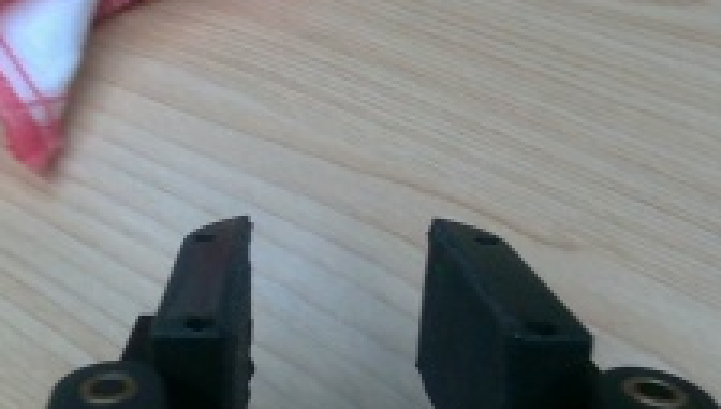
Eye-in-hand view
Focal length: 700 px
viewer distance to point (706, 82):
7.5 inches
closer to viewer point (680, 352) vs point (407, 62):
Point (680, 352)
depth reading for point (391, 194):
6.5 inches
